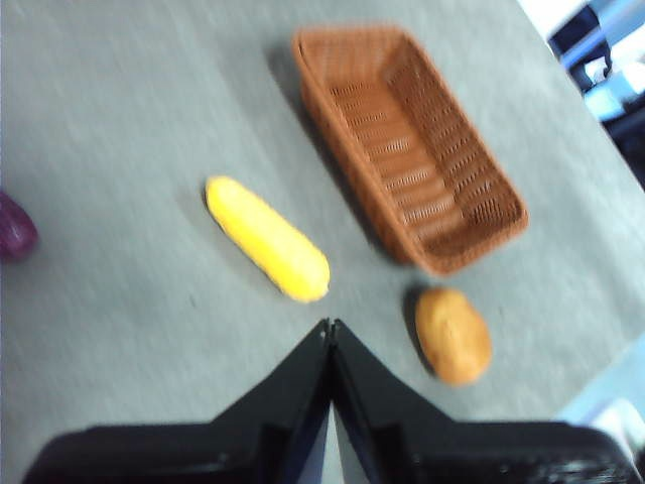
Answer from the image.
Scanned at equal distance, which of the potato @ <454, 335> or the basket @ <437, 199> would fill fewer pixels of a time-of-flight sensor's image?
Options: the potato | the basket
the potato
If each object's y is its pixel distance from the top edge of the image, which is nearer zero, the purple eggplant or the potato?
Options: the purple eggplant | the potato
the purple eggplant
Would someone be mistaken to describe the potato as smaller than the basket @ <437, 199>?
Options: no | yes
no
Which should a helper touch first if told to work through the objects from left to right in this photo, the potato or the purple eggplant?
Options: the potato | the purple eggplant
the purple eggplant
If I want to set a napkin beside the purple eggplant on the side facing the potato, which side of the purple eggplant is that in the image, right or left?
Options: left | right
right
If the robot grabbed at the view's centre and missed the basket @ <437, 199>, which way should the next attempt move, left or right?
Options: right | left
right
